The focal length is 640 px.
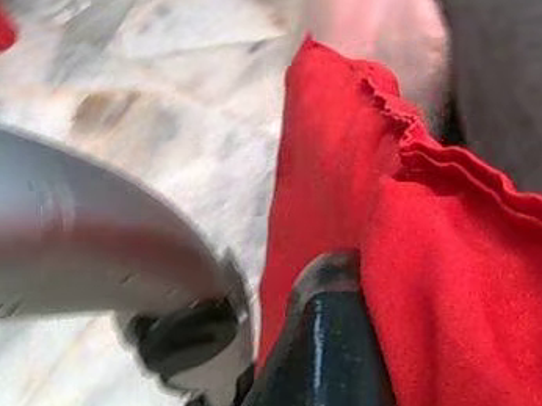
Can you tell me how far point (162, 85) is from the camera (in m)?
1.164

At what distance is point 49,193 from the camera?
34.1 cm

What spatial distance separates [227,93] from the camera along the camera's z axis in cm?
111.2

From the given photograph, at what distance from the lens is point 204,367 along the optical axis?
51.5 cm

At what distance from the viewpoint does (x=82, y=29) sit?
1.302 m

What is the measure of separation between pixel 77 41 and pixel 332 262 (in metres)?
1.306

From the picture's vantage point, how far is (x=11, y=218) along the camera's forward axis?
0.323m

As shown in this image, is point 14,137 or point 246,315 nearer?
point 14,137

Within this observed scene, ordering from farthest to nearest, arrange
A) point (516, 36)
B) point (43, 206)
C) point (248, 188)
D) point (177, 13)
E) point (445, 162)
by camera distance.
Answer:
point (177, 13) > point (248, 188) > point (516, 36) > point (43, 206) > point (445, 162)

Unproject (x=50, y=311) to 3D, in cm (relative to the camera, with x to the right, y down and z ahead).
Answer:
(-12.4, 6.1, 37.5)

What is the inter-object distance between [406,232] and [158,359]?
0.435m

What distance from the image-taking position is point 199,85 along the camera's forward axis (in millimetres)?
1141

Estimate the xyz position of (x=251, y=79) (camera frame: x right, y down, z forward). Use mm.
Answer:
(-32, -215, 1116)

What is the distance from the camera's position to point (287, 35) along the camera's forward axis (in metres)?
1.151

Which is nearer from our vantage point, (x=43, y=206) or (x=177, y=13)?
(x=43, y=206)

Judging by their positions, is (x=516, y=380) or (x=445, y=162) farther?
(x=445, y=162)

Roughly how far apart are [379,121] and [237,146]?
93.4 cm

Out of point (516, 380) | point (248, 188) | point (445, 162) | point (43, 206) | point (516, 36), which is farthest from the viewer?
point (248, 188)

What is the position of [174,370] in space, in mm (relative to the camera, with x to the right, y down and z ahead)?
(-73, 129, 499)

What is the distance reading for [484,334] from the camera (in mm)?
60

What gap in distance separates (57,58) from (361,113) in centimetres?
125.1

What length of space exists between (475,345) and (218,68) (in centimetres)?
112.6
